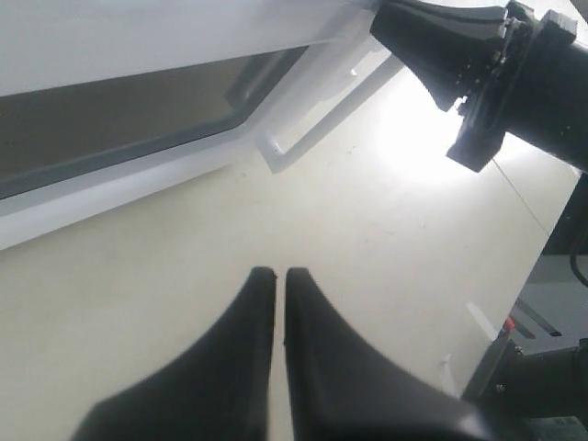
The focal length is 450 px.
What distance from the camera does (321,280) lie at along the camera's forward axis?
46.7cm

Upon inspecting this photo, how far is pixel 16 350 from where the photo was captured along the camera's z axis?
0.310 meters

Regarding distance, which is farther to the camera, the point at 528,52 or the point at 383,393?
the point at 528,52

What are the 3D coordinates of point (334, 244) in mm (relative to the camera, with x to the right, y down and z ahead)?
(47, 49, 499)

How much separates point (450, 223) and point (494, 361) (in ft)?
0.598

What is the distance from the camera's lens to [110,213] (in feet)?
1.265

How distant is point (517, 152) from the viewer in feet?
2.746

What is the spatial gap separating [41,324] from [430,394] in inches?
13.15

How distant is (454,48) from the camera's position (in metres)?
0.253

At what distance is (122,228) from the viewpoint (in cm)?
38.5

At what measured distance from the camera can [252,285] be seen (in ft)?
0.348

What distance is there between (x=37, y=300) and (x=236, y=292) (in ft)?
0.514

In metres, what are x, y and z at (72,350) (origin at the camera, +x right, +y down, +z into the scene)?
(-0.158, 0.108, 0.328)

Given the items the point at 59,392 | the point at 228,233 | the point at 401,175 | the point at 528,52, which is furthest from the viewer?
the point at 401,175

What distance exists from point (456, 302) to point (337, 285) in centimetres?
18.2

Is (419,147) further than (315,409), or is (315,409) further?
(419,147)

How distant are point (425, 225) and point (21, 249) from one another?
1.502 feet

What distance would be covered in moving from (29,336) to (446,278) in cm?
45.6

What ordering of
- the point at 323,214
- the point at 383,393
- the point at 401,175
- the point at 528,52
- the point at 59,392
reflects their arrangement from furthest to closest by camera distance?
the point at 401,175, the point at 323,214, the point at 59,392, the point at 528,52, the point at 383,393

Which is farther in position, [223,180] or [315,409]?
[223,180]

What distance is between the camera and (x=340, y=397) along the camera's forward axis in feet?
0.199

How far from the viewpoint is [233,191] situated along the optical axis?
1.505 feet

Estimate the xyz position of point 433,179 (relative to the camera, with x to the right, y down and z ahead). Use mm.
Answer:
(204, -30, 655)
